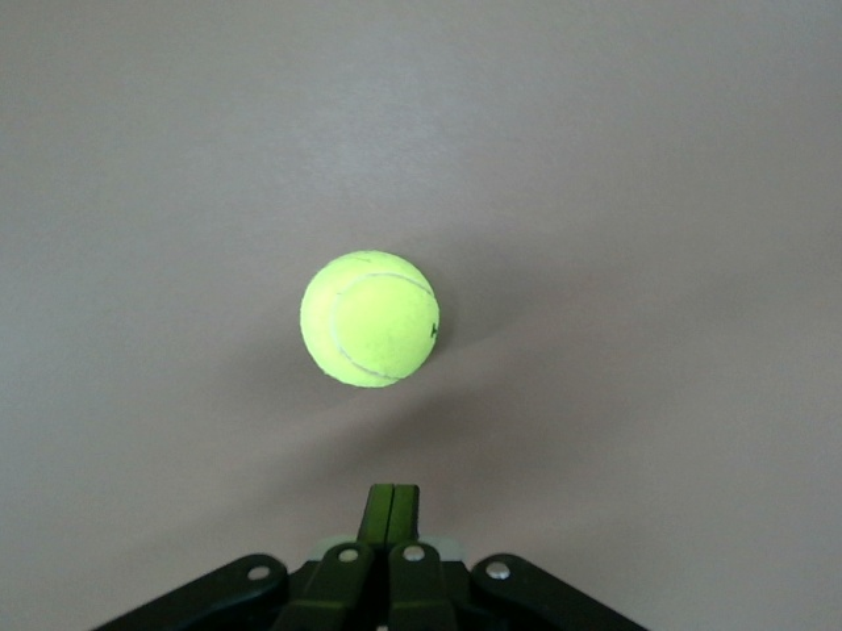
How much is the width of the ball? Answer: 64 mm
